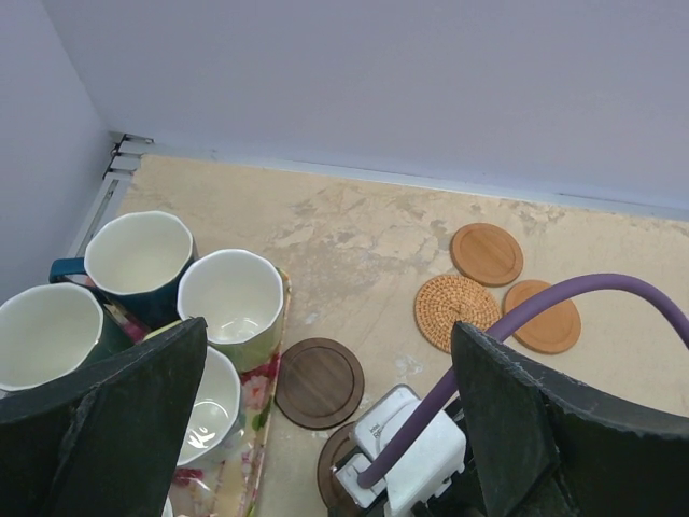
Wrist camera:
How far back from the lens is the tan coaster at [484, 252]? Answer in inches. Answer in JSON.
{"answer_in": 20.2}
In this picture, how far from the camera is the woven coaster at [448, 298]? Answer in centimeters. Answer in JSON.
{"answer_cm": 47.5}
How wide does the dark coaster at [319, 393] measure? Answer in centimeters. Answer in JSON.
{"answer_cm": 8.4}
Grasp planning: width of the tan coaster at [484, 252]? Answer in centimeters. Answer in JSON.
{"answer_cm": 9.0}
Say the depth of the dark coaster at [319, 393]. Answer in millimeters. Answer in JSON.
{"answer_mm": 406}
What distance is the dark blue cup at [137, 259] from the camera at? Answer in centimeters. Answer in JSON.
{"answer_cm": 37.1}
